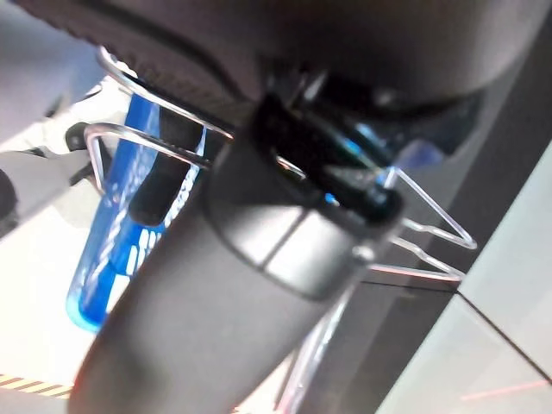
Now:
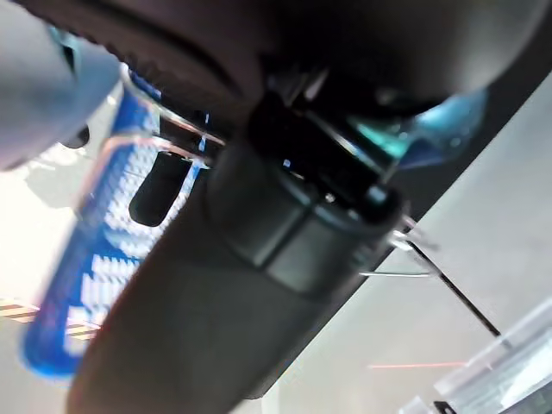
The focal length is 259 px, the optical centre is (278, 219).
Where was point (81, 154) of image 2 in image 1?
hidden
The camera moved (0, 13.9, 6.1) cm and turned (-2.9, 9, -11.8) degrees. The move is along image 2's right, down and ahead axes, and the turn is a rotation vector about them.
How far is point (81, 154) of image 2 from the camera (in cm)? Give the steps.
Match in image 1: hidden, so can't triangulate
Depth by eye ≈ 52.5 cm
